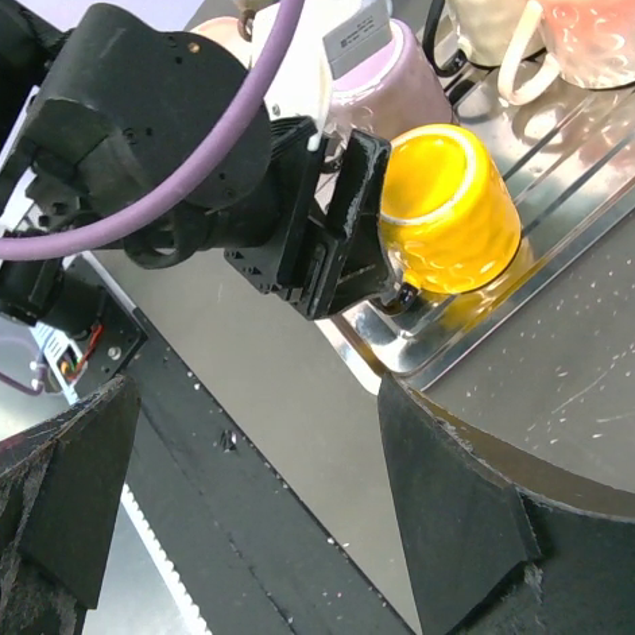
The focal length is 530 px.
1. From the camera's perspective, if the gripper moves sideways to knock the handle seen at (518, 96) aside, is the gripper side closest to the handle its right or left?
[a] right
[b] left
a
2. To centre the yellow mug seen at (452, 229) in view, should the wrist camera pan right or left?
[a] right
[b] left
a
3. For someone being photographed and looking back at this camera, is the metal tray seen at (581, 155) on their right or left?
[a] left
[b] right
a
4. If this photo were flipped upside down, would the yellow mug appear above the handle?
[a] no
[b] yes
b
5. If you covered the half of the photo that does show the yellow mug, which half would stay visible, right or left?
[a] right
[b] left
b
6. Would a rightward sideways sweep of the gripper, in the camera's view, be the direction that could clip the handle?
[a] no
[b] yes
b
